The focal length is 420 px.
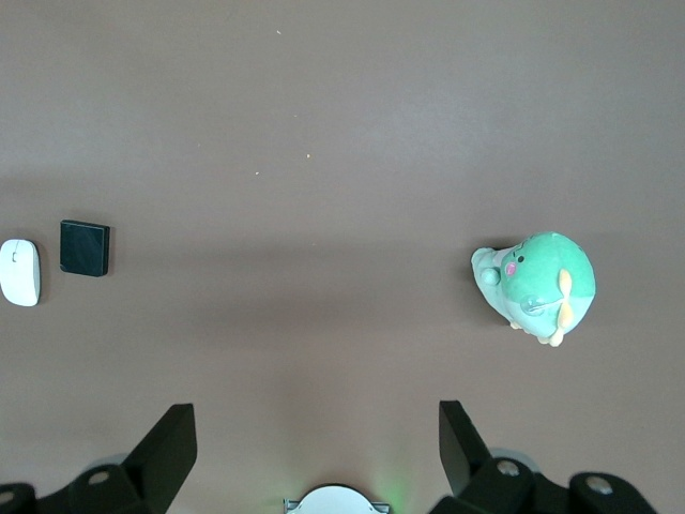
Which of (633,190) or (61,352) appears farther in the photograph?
(61,352)

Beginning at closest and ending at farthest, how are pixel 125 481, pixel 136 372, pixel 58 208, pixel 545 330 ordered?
1. pixel 125 481
2. pixel 545 330
3. pixel 58 208
4. pixel 136 372

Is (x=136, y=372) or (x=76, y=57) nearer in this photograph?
(x=76, y=57)

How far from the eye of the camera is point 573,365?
25.71 inches

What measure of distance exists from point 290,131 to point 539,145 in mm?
363

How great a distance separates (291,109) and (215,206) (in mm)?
188

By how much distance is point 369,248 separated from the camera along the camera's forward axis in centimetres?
64.0

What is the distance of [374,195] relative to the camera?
0.624 metres

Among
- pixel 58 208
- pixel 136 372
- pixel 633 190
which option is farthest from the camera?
pixel 136 372

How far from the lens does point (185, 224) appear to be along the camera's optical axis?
65.4 cm

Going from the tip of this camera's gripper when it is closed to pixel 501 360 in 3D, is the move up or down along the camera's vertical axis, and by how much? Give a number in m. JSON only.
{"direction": "down", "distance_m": 0.103}

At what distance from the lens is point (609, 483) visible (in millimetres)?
94

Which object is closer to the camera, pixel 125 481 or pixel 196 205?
pixel 125 481

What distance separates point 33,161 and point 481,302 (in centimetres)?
74.2

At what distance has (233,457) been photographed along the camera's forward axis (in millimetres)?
731

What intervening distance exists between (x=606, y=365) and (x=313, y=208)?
524 millimetres

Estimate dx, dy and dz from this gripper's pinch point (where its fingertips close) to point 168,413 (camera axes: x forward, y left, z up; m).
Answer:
(-0.021, 0.050, 0.006)

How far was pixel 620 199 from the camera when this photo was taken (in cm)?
59.9

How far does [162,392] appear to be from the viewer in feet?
2.350

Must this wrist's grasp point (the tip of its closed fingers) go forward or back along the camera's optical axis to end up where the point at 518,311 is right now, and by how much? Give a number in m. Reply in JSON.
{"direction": "forward", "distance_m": 0.323}

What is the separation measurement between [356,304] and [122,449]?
511 mm

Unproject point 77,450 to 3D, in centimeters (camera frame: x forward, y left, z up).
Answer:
(75.3, 49.1, -35.2)

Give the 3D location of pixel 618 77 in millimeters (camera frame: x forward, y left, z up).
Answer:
(567, -377, 250)

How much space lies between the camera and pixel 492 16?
0.564 metres

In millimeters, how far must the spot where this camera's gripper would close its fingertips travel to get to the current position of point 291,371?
547

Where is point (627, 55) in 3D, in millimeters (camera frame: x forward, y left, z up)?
(561, -386, 278)

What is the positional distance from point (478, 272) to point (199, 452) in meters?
0.575
